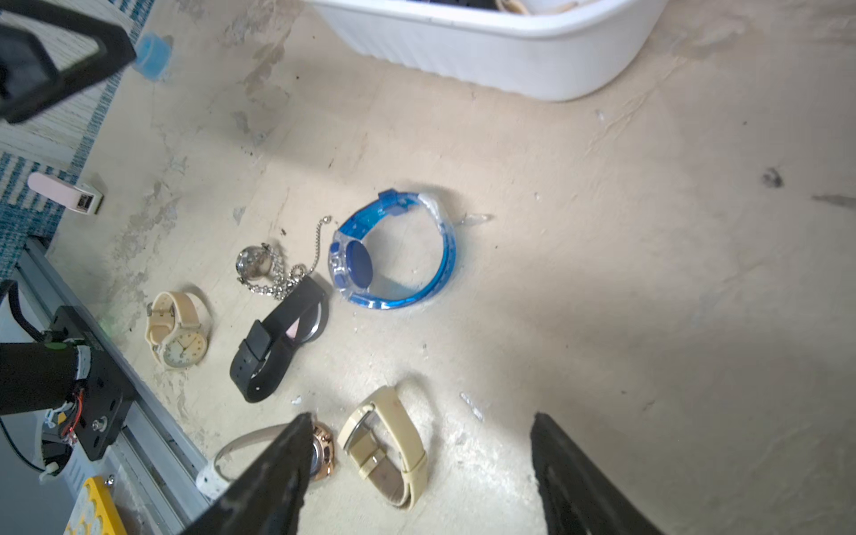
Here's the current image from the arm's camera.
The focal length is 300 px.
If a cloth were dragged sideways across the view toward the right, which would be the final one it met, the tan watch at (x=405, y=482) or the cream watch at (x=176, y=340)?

The tan watch

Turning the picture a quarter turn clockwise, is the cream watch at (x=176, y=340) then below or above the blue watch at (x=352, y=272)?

Above

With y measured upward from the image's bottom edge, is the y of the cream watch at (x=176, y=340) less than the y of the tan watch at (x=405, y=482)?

No

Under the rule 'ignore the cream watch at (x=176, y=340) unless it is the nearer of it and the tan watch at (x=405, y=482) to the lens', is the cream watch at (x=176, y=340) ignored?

Yes

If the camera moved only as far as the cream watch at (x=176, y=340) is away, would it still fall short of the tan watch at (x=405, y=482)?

No

